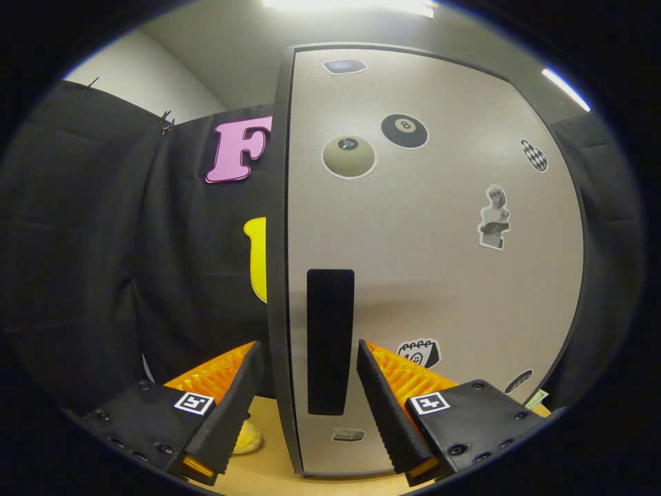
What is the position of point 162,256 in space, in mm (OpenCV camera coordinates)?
(-697, 37, 718)

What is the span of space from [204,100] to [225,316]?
2677 mm

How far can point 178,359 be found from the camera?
2.267ft

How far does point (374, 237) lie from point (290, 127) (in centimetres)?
14.5

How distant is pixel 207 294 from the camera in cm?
70.7

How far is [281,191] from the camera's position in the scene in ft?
0.584

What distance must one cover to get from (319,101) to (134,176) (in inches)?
45.65

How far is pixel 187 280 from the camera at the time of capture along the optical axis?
0.713 metres

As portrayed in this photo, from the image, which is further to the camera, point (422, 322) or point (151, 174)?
point (151, 174)

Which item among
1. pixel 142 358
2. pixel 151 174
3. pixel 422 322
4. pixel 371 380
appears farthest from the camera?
pixel 151 174

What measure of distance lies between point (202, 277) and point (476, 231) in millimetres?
830

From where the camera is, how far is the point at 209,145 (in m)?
0.769

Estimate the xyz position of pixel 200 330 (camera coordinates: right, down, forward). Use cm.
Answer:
(-50.7, 37.1, 70.2)

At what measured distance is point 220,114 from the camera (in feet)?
2.632

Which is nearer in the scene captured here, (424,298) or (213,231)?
(424,298)

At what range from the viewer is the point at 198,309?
27.74 inches

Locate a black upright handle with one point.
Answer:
[329,341]

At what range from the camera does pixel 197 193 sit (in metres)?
0.746
